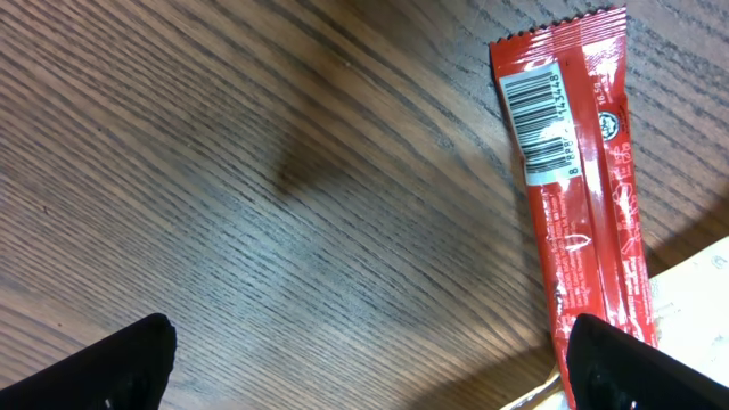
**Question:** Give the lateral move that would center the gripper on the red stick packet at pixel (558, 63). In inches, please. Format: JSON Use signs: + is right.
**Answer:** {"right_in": 2.1}

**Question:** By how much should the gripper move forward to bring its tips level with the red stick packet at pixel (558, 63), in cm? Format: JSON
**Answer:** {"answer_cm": 3.9}

